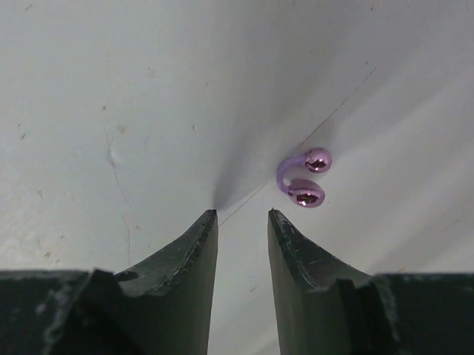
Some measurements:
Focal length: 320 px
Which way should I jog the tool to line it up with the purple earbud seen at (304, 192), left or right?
right
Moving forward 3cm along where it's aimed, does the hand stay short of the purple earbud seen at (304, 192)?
No
